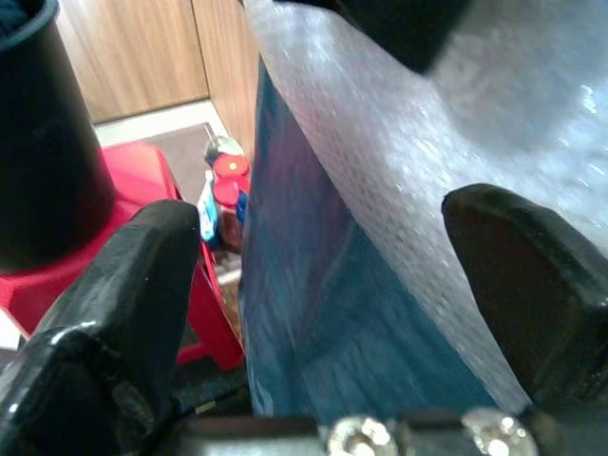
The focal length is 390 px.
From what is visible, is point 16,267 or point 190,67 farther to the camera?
point 190,67

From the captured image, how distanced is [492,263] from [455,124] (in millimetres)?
57

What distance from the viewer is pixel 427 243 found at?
0.515ft

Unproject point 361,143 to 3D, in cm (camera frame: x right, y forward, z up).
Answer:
(2.7, 17.7, 3.7)

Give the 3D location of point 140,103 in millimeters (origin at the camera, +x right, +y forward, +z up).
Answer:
(-502, 1171, 372)

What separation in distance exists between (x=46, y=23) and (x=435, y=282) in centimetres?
43.5

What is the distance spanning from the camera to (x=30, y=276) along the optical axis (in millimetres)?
487

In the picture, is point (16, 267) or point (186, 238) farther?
point (16, 267)

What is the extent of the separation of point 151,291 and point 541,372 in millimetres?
70

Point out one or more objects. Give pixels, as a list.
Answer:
- red stool (153, 181)

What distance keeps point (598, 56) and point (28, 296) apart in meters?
0.597

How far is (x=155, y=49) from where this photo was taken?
1.065 metres

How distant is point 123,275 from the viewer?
0.062 metres

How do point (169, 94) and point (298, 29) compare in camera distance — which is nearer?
point (298, 29)

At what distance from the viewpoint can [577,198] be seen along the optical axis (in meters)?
0.096

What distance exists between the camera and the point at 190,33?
103.3 cm

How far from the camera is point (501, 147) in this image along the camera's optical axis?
0.109 meters

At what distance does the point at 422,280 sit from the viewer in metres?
0.180
